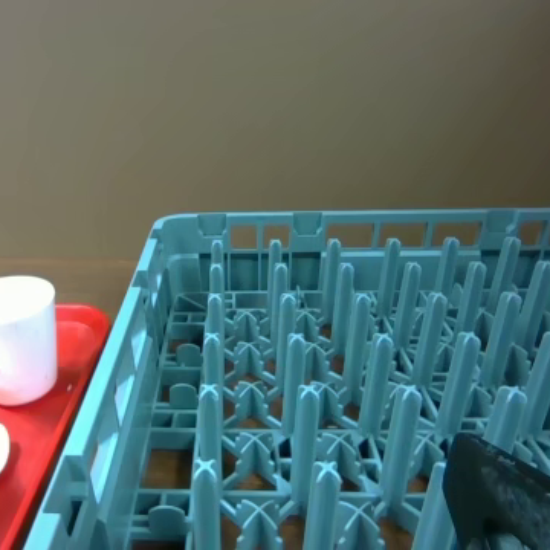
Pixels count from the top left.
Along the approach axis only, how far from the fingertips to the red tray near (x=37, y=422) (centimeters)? 21.5 centimeters
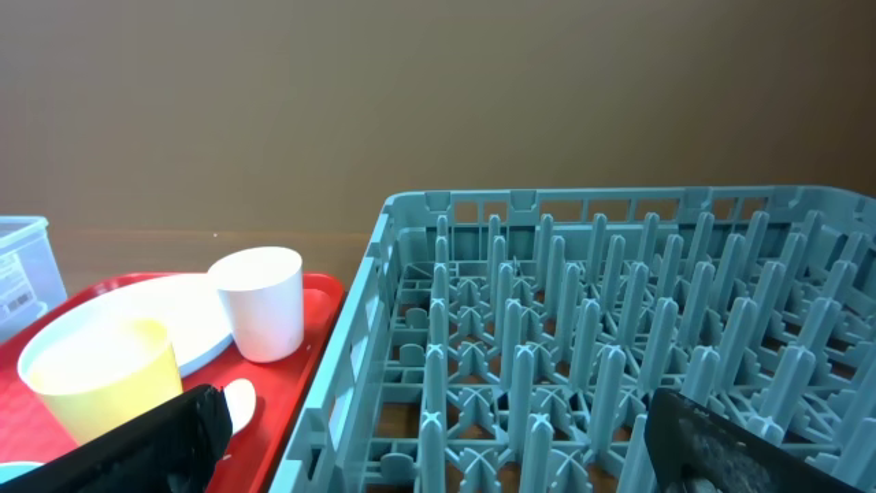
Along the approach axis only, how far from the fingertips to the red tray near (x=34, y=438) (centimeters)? 15.8 centimeters
